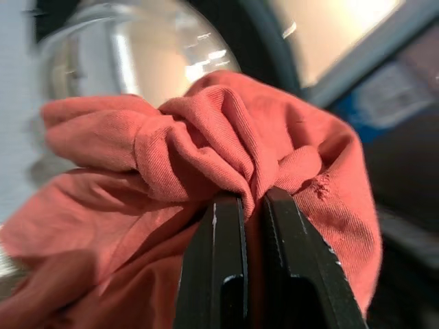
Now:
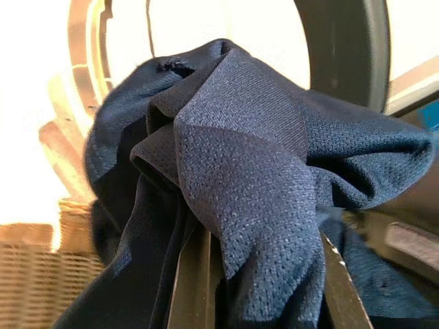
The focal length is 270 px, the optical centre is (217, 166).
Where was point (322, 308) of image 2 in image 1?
on the gripper
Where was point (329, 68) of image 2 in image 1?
hidden
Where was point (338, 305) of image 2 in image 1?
on the gripper
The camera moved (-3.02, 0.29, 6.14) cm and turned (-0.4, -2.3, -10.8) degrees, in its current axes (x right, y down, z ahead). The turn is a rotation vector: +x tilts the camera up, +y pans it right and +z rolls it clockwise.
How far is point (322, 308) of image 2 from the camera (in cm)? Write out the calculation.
Match in image 1: it moves with the camera, so can't triangulate
Depth by eye ≈ 6.4 cm
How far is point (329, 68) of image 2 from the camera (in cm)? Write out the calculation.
Match in image 1: hidden, so can't triangulate
Depth by eye ≈ 21.5 cm
